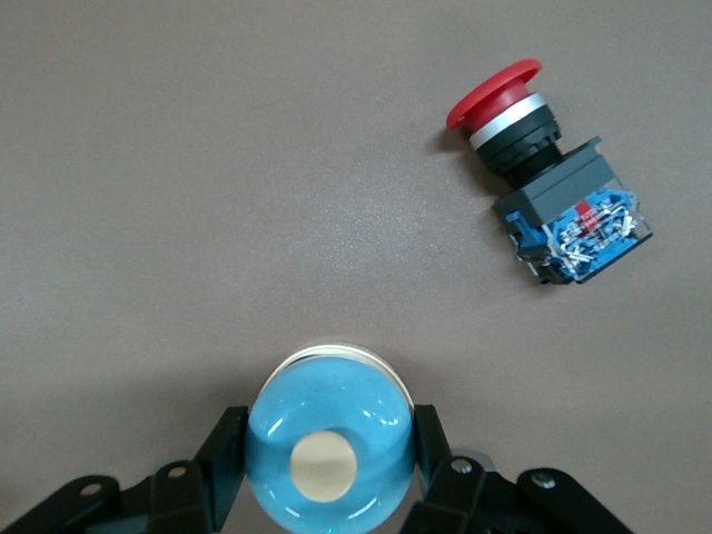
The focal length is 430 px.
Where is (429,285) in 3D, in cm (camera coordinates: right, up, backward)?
(2.9, -0.7, -17.2)

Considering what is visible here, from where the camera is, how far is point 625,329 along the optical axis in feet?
0.570

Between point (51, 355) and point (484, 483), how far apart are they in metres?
0.162

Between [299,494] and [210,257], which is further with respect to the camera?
[210,257]

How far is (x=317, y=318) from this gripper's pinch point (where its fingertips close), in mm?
41

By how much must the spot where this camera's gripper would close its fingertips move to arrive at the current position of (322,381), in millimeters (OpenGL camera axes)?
(-1, 23, 22)

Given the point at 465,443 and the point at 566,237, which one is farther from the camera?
the point at 465,443

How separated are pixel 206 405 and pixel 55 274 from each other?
78 mm

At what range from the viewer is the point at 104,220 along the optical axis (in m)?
0.169

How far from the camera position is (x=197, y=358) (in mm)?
166

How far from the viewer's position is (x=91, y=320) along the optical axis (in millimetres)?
166

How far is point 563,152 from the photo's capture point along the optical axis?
0.179m

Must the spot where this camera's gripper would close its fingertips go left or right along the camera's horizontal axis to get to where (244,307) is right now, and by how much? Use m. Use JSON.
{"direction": "left", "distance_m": 0.034}

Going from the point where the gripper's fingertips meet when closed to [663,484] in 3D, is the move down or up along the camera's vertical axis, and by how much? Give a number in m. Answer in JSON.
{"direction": "down", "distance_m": 0.026}

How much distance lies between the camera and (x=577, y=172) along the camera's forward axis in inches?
5.81

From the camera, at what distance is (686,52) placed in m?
0.184

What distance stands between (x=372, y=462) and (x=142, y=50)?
0.181 meters

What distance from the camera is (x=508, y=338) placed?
172 mm

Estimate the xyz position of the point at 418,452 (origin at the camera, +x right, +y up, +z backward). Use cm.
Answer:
(2.0, -6.1, -14.2)

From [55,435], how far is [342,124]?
0.165 meters

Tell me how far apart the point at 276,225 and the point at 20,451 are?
12.9cm

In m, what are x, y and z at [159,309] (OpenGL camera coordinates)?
(-0.078, -0.016, -0.167)

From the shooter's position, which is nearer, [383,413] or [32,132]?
[383,413]

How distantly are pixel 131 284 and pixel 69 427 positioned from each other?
59 mm

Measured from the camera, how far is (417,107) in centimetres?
17.8
